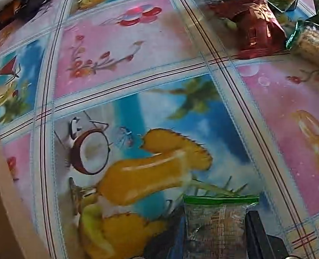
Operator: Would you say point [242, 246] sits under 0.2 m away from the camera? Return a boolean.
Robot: true
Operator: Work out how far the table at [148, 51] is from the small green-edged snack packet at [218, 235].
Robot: 0.159 m
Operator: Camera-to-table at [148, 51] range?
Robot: 0.200 m
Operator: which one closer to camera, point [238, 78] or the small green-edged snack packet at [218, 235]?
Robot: the small green-edged snack packet at [218, 235]
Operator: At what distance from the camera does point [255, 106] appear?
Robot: 0.156 m
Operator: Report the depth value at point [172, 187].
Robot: 0.136 m
